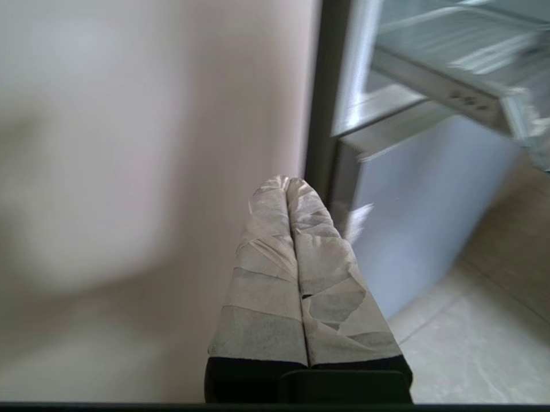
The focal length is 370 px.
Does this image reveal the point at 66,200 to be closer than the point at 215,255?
Yes

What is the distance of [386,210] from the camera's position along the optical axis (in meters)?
0.675

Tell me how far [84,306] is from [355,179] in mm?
411

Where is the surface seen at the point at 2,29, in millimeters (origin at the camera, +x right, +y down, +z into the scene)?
(-197, -127, 262)

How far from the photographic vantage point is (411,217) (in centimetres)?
76.5

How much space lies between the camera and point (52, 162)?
1.119ft

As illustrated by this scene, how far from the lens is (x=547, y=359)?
1.195m

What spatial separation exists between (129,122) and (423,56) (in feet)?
1.223

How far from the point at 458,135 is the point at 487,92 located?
0.829 feet

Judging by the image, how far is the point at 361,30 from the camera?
1.543ft

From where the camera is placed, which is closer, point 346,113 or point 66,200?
point 66,200

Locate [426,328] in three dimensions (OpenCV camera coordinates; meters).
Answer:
(0.482, 0.391, 1.235)

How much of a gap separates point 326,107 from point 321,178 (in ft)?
0.405

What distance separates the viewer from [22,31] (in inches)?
10.65

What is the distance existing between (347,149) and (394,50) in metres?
0.143

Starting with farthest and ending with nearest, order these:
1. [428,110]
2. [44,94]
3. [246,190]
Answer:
[428,110]
[246,190]
[44,94]

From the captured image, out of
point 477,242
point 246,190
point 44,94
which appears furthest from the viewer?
point 477,242

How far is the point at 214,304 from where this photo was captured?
2.225 feet

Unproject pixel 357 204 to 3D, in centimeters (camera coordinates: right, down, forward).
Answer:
(12.5, -0.3, 59.2)

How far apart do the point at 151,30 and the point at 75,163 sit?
0.473ft

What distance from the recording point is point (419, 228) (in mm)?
847

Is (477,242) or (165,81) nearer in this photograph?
(165,81)

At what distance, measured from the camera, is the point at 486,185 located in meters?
0.970
